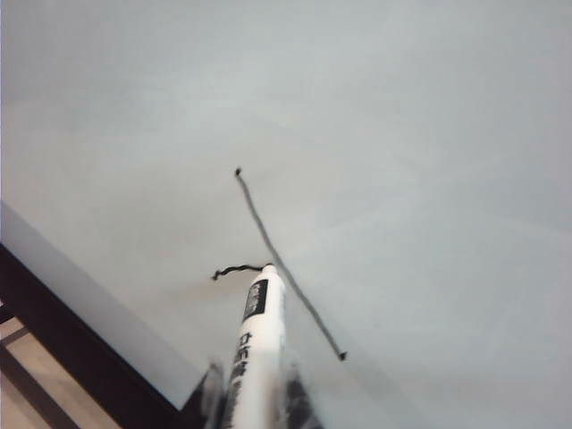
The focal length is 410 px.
Of the surface at (254,226) and the pen seen at (259,344), nearest the camera position is the pen seen at (259,344).
In this image, the depth of the surface at (349,248) is roughly 159 millimetres.
The real-world distance between the pen seen at (259,344) and the surface at (411,155) is approximately 75 millimetres.
